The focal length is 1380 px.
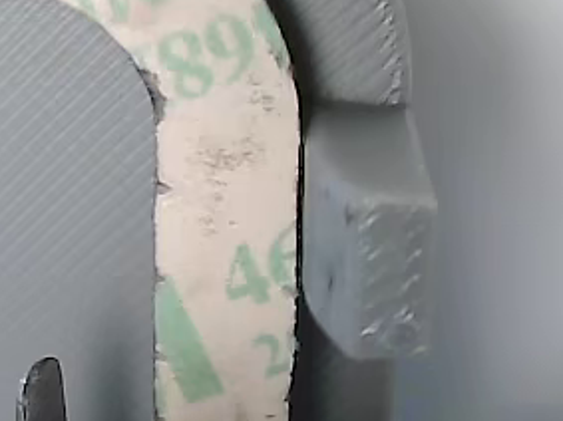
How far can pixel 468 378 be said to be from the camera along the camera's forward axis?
0.580 ft

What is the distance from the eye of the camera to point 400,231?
89 millimetres

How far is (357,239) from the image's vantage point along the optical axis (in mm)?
90

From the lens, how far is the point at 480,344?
0.175m

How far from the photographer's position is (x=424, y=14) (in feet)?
0.516

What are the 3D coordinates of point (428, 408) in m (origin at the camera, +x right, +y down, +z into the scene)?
(0.019, 0.026, 0.179)

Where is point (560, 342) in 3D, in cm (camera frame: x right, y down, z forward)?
(3.6, 1.7, 17.5)

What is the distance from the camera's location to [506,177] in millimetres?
165

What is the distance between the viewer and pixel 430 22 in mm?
158

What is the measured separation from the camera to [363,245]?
0.294ft

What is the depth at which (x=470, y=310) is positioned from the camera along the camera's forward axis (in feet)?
0.567
